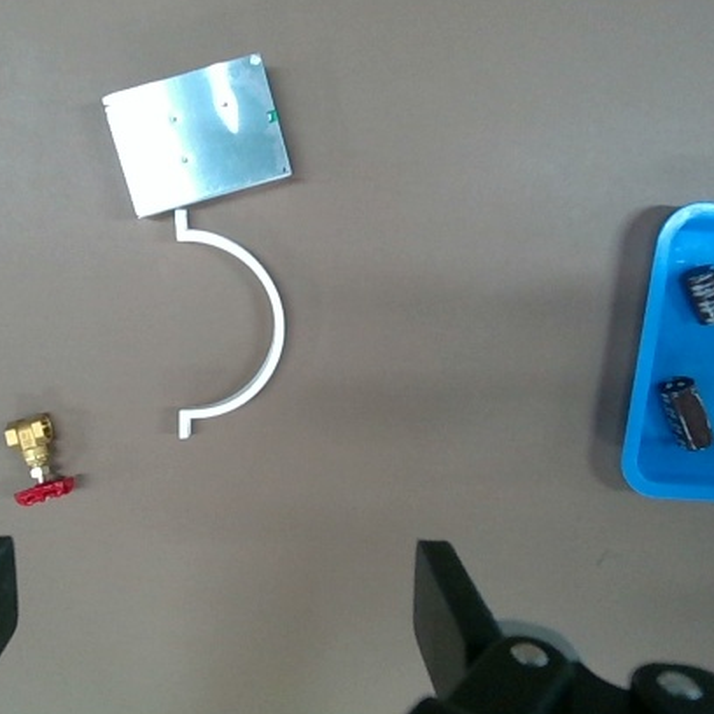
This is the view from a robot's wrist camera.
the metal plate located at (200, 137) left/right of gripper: left
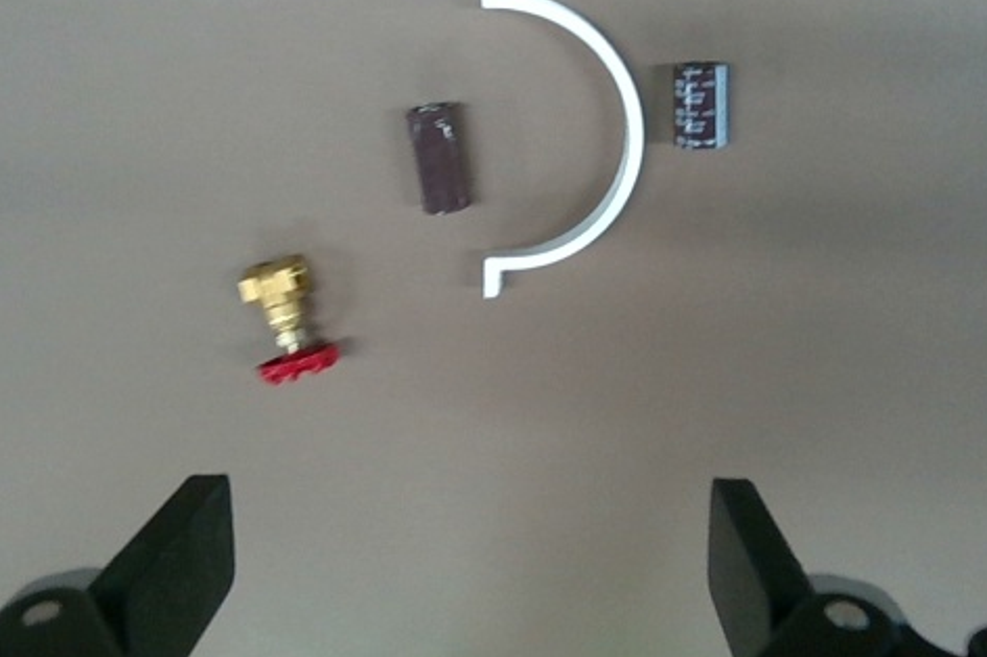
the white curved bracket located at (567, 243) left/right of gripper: right
